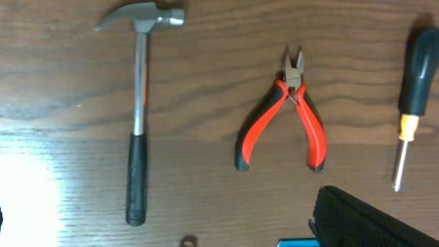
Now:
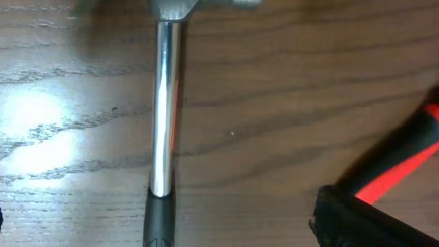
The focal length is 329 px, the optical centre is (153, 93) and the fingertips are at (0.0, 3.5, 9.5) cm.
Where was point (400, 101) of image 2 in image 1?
[263, 79]
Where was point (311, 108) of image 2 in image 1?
[218, 84]
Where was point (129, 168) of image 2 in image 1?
[118, 122]
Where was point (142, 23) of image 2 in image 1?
[127, 36]
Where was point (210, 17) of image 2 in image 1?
[161, 34]
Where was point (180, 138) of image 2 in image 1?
[148, 102]
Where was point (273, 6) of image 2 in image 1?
[191, 29]
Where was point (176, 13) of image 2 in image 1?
[145, 28]
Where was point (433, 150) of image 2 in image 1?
[280, 104]
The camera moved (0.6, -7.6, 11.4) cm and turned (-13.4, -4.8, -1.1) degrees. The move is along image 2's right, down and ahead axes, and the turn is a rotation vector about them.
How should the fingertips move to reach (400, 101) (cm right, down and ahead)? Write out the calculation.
Match in image 1: (263, 79)
Lens distortion: small
Corrected for the turn = (263, 79) rotated by (13.4, 4.8, 1.1) degrees = (301, 0)
Shift in y = 0 - 101 = -101 px
Pixels from centre = 0 - 93 = -93 px
Depth = (focal length * move down - pixels from centre * move ahead) / shift = (329 * (-7.6) - (-93) * 11.4) / (-101) = (-2500.4 - (-1060.2)) / (-101) = -1440.2 / (-101) = 14.3 cm
Right of the camera = (x - centre x) * depth / focal length = (400 - 153) * 14.3 / 329 = 10.7 cm
Down from the camera = (y - centre y) * depth / focal length = (101 - 93) * 14.3 / 329 = 0.3 cm
From the fingertips = (right, down, depth) - fingertips = (10.7, 0.3, 14.3) - (0.0, 3.5, 9.5) = (10.7, -3.2, 4.8) cm
Between the fingers? no
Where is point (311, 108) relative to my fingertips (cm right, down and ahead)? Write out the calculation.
Match in image 1: (218, 84)
Lens distortion: small
Corrected for the turn = (218, 84) rotated by (13.4, 4.8, 1.1) degrees = (251, 6)
Shift in y = 6 - 108 = -102 px
Pixels from centre = 6 - 93 = -87 px
Depth = (focal length * move down - pixels from centre * move ahead) / shift = (329 * (-7.6) - (-87) * 11.4) / (-102) = (-2500.4 - (-991.8)) / (-102) = -1508.6 / (-102) = 14.8 cm
Right of the camera = (x - centre x) * depth / focal length = (311 - 153) * 14.8 / 329 = 7.1 cm
Down from the camera = (y - centre y) * depth / focal length = (108 - 93) * 14.8 / 329 = 0.7 cm
From the fingertips = (right, down, depth) - fingertips = (7.1, 0.7, 14.8) - (0.0, 3.5, 9.5) = (7.1, -2.8, 5.3) cm
Between the fingers? no
